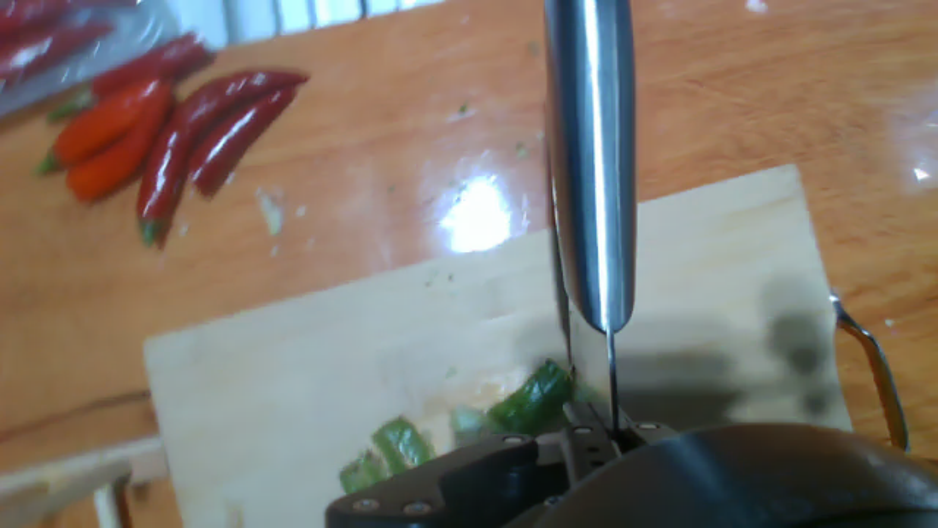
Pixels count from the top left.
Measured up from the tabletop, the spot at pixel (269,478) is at 1.8cm.
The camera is 34.3cm above the tabletop.
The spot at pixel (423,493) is 23.0cm above the tabletop.
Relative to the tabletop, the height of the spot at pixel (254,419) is 1.8cm.
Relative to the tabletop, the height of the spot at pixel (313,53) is 0.0cm.
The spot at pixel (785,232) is 1.5cm above the tabletop.
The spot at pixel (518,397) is 1.7cm above the tabletop.
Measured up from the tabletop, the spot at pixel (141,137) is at 1.7cm.
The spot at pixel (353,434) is 1.8cm above the tabletop.
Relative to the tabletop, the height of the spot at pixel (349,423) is 1.8cm.
